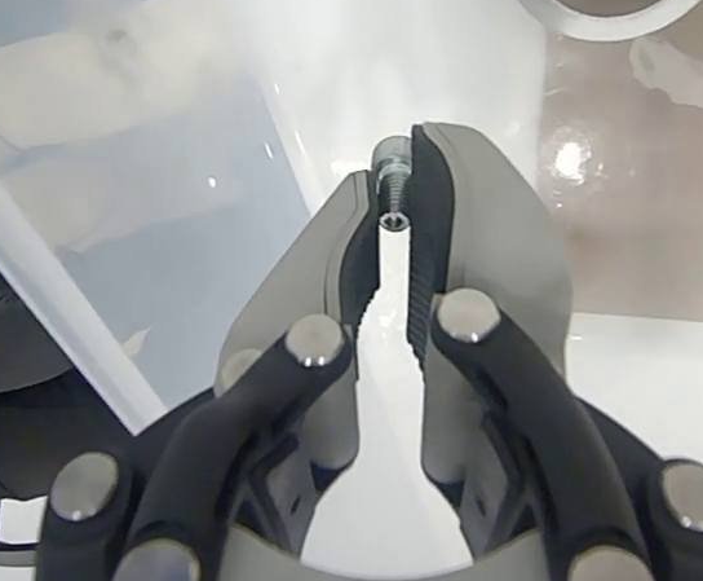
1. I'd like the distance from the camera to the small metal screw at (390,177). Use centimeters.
12.3 centimeters
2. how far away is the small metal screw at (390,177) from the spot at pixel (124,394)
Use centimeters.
7.7 centimeters
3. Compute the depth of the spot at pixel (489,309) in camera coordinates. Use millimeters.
90 millimeters
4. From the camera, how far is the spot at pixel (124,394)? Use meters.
0.144 meters
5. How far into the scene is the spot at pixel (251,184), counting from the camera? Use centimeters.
20.2 centimeters
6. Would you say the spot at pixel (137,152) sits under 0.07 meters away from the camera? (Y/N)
N
